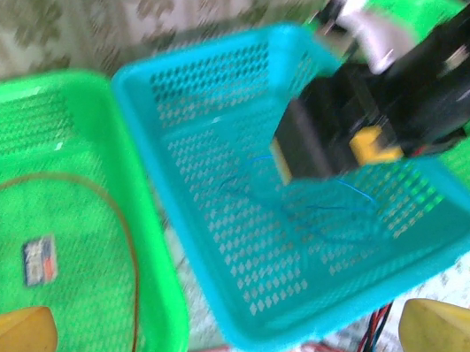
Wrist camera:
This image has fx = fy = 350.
the small tag width:
3.5 cm
real distance the small tag seen at (41, 258) to the green basket seen at (5, 158):
15.8 cm
